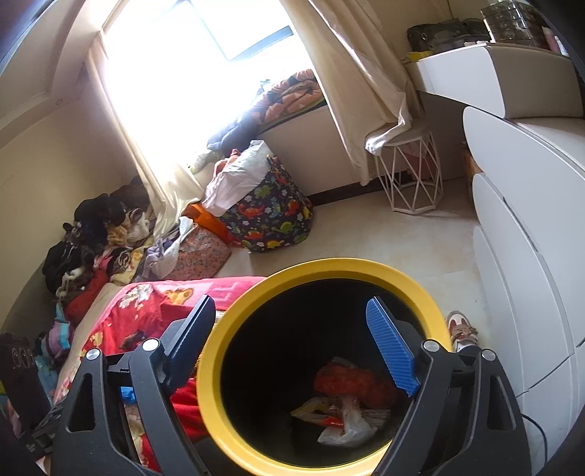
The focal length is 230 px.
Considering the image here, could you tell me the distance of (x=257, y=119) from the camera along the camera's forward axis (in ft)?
4.373

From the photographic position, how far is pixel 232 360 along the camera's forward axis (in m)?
0.252

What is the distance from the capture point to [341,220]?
53.56 inches

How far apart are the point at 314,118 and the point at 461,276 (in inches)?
45.39

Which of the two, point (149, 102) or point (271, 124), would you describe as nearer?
point (271, 124)

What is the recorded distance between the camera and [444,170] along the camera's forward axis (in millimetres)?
1054

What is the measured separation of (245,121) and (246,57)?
3.283 feet

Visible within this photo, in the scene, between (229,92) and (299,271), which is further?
(229,92)

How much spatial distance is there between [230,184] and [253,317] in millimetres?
987

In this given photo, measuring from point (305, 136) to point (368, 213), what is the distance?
617 millimetres

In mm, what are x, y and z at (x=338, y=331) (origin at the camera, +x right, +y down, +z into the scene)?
(74, 142, 327)

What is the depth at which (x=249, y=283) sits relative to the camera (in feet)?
1.426

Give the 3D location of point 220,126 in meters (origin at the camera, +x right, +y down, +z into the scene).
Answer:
(-0.541, -0.875, 1.497)

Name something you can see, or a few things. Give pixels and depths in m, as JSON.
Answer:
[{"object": "shoe", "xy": [462, 328], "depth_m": 0.459}]

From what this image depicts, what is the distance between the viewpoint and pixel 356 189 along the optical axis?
1446 millimetres

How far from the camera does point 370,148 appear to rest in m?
0.989

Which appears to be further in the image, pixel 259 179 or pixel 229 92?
pixel 229 92

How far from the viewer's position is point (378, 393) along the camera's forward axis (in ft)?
0.882
